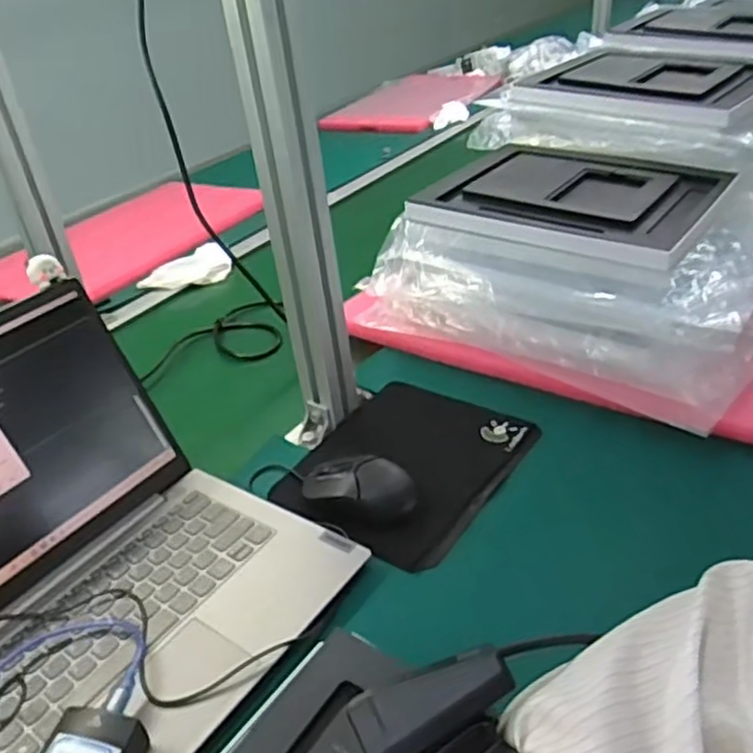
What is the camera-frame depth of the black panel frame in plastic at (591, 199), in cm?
82.2
